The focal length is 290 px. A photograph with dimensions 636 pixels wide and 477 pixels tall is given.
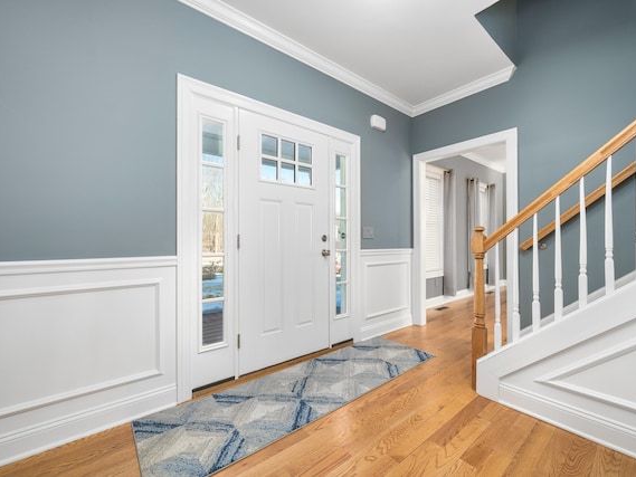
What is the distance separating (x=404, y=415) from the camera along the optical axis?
171 cm

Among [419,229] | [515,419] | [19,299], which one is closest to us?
[19,299]

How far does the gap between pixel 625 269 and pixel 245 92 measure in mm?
3029

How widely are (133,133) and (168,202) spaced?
0.43 metres

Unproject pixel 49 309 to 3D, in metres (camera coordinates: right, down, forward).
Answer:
(-1.34, 0.36, 1.45)

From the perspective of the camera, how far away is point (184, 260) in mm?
1845

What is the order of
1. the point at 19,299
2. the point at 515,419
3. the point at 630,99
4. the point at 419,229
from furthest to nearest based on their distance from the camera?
the point at 419,229 > the point at 630,99 > the point at 515,419 > the point at 19,299

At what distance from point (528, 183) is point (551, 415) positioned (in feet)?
6.07

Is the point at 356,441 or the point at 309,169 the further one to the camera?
the point at 309,169

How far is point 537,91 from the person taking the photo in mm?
2533

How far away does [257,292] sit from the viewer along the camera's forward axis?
87.4 inches

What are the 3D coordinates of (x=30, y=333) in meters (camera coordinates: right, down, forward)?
(-1.40, 0.46, 1.41)

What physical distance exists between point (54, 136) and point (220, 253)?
1.06 metres

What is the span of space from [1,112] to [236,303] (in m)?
1.57

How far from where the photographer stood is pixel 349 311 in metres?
2.86

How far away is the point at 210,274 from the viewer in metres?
2.01

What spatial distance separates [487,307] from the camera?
14.4 ft

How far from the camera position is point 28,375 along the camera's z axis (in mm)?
1397

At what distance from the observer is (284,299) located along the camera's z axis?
2374 millimetres

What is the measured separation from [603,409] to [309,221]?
2.12 metres

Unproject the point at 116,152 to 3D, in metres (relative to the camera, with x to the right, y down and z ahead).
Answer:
(-1.13, -0.48, 1.63)

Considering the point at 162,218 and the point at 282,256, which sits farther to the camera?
the point at 282,256

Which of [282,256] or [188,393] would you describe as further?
[282,256]
